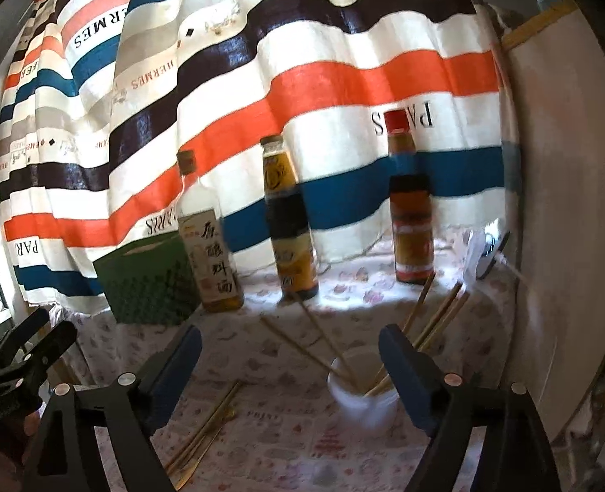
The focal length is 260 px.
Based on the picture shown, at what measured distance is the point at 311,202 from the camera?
31.1cm

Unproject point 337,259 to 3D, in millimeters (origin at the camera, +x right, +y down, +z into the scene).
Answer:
(44, 17, 321)

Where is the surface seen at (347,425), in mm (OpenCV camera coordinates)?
(67, 249, 289)

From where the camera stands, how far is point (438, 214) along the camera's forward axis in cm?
32.3

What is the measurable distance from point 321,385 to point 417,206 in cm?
31.8

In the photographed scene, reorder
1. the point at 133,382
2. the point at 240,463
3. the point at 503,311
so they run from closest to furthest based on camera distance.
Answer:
the point at 133,382 → the point at 240,463 → the point at 503,311

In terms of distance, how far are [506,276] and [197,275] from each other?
1.560ft

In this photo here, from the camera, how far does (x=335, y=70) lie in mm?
261

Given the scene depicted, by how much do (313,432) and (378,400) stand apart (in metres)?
0.13

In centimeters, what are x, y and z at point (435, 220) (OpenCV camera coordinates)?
(19.0, -3.8, 33.0)

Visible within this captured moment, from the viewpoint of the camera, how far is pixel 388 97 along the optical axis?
1.051 ft

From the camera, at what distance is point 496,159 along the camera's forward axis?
0.27 meters

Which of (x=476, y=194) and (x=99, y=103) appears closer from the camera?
(x=476, y=194)

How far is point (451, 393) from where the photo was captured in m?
0.06

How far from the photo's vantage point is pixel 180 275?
0.38 metres

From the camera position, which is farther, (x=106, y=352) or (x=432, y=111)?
(x=106, y=352)

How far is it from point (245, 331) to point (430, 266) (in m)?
0.30

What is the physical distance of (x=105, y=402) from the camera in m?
0.05

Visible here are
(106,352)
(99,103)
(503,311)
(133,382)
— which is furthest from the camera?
(106,352)

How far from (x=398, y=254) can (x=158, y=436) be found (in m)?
0.48

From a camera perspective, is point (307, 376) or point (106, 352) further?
point (106, 352)

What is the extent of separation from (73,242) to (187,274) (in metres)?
0.31

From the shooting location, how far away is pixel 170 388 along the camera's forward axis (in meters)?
0.07
